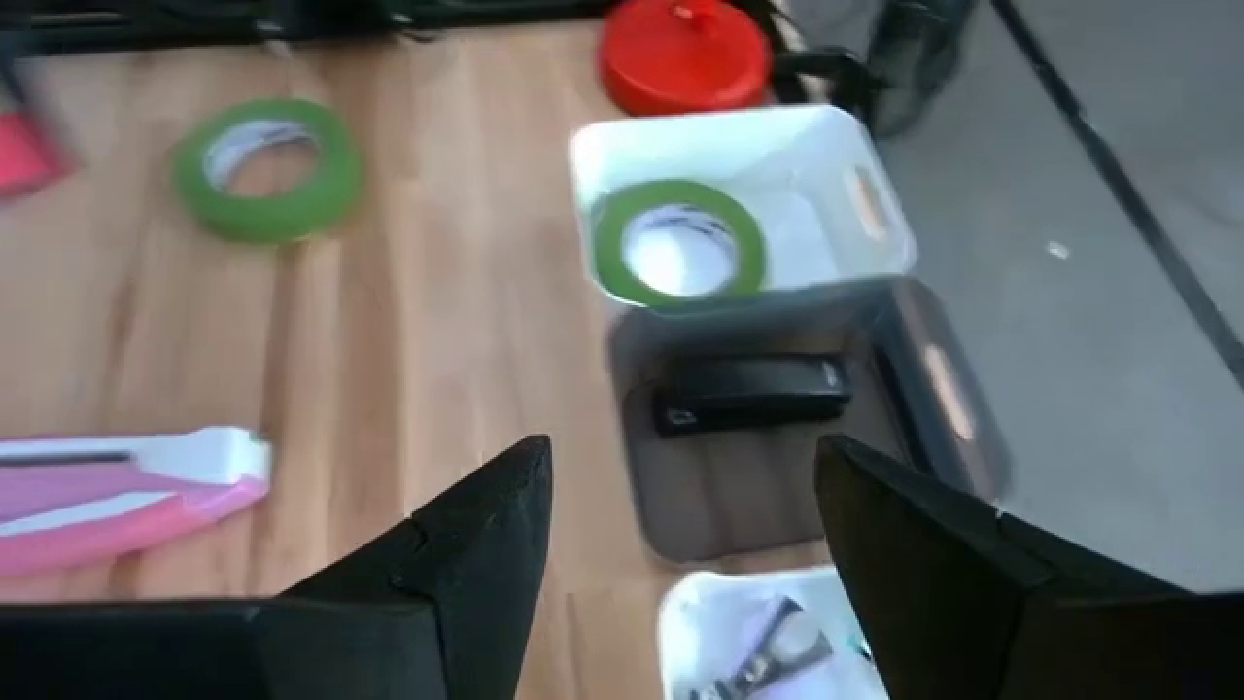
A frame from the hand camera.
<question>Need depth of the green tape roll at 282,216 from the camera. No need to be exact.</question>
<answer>About 44 cm</answer>
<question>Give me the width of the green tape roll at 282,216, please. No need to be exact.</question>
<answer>About 12 cm</answer>
